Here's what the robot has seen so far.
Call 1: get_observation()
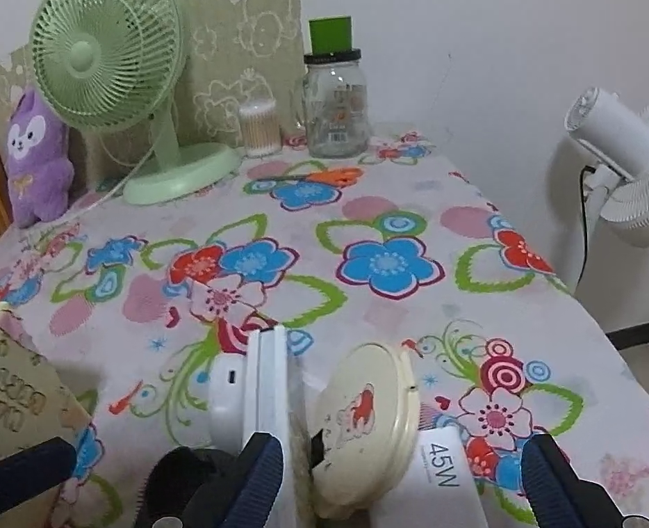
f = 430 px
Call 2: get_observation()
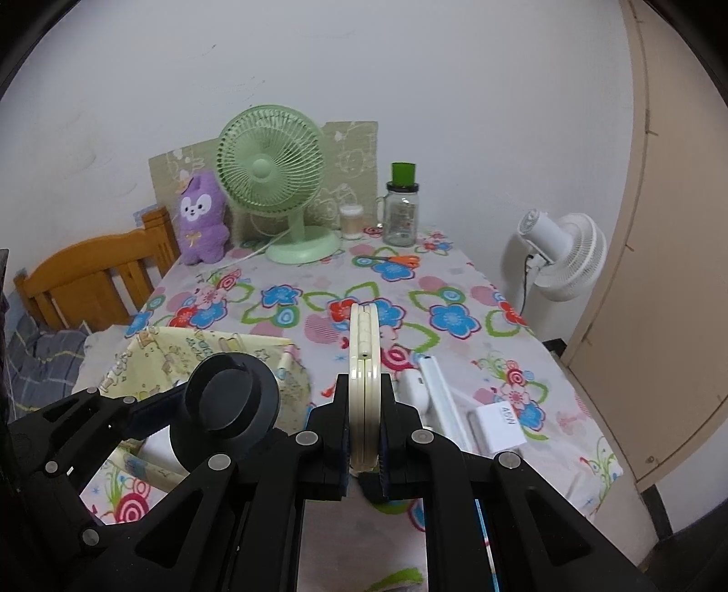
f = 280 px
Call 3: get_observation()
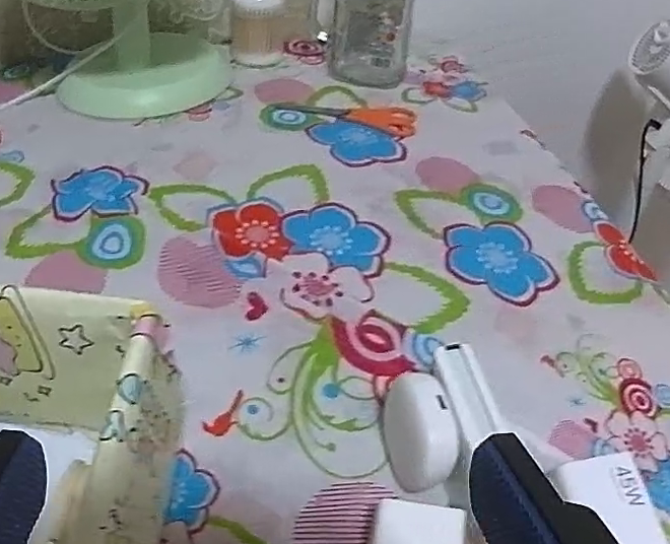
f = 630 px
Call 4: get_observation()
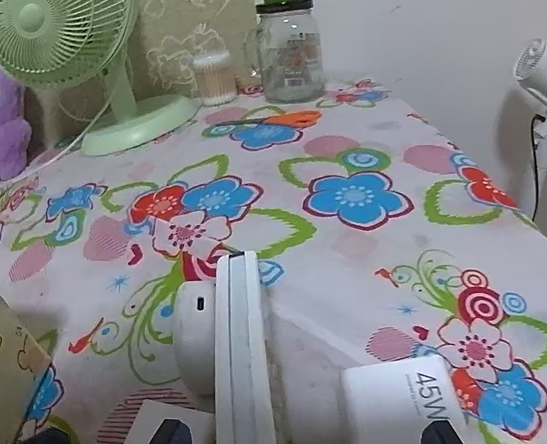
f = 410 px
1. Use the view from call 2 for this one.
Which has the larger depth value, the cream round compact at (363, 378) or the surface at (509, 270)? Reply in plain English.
Between the cream round compact at (363, 378) and the surface at (509, 270), the one lying at greater depth is the surface at (509, 270).
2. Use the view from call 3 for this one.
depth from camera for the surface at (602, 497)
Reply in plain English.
The surface at (602, 497) is at a depth of 255 mm.
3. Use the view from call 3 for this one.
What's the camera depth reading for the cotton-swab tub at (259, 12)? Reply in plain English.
The estimated depth of the cotton-swab tub at (259, 12) from the camera is 585 mm.
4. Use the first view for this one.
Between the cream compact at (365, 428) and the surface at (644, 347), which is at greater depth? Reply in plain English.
Of the pair the cream compact at (365, 428) and the surface at (644, 347), the one farther out is the surface at (644, 347).
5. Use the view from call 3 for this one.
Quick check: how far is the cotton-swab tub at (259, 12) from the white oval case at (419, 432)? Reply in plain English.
A straight line from the cotton-swab tub at (259, 12) to the white oval case at (419, 432) would be 474 mm long.
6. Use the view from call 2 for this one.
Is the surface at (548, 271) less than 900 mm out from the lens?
Yes.
